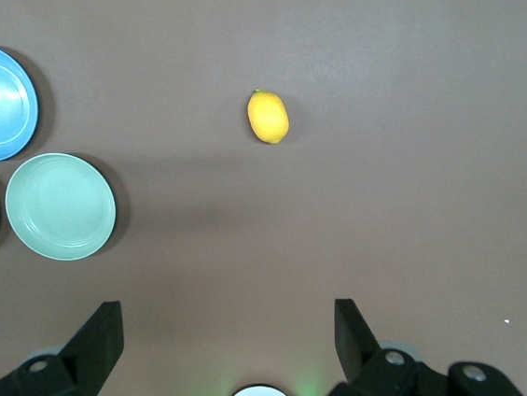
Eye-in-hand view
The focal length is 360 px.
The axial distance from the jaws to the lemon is 419 mm.
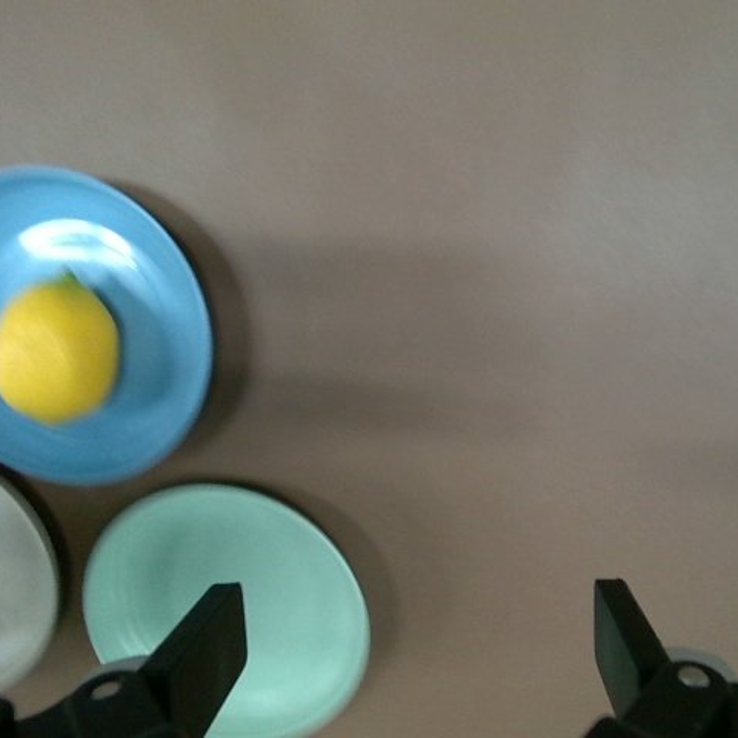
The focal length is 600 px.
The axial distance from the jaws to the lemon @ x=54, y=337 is 184 mm.
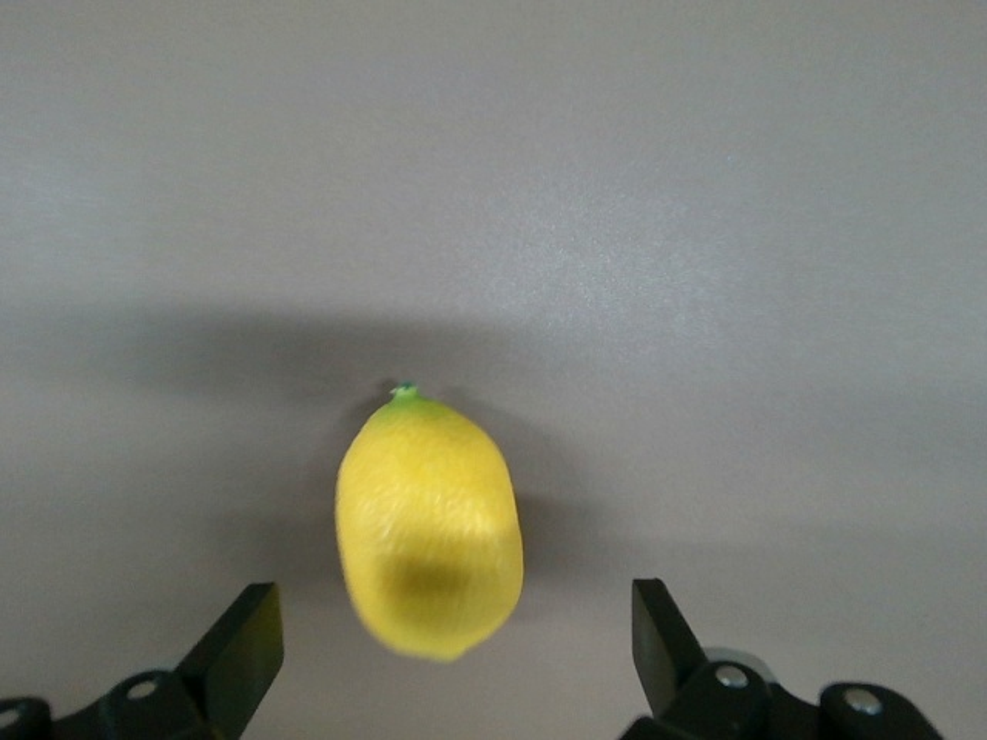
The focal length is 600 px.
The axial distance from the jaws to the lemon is 20 mm.
